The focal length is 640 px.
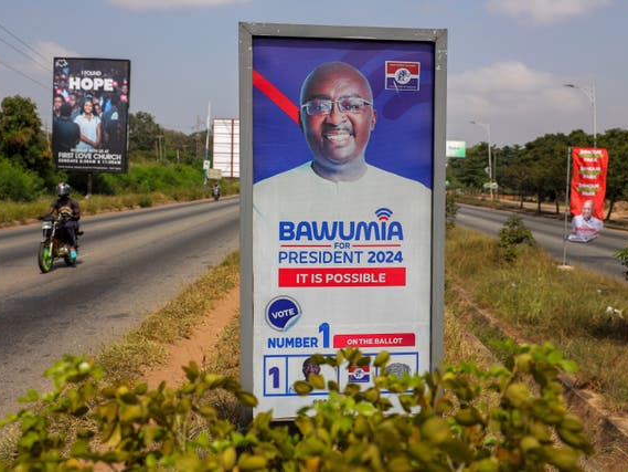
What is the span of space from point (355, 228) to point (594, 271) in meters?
13.2

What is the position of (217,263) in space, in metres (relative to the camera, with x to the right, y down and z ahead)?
(-2.22, 0.64, 14.94)

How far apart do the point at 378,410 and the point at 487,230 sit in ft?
95.3

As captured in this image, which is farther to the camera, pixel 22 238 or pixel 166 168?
pixel 166 168

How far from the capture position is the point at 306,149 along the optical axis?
3.82m

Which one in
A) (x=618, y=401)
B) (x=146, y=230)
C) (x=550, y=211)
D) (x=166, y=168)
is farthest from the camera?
(x=166, y=168)

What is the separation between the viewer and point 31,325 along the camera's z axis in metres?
8.37

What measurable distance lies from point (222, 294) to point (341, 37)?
704cm

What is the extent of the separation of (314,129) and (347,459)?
8.99 ft

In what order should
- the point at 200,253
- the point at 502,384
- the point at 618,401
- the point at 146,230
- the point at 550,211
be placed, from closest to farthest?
1. the point at 502,384
2. the point at 618,401
3. the point at 200,253
4. the point at 146,230
5. the point at 550,211

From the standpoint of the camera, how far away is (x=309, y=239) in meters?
3.84

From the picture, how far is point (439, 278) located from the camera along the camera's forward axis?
3.91 metres

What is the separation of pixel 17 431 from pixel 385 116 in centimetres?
325

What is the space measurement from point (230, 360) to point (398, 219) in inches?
114

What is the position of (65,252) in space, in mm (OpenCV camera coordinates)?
(-5088, 339, 13271)

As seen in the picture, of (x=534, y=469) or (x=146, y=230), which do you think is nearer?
(x=534, y=469)

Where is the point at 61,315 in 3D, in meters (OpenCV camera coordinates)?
(-3.50, 1.10, 8.97)

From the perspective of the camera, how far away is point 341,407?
1.61m

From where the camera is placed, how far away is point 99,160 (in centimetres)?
3970

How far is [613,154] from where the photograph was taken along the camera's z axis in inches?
1690

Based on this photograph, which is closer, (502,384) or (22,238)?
(502,384)

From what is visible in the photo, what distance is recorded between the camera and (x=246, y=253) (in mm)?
3752

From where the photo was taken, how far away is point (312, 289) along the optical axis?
12.7ft
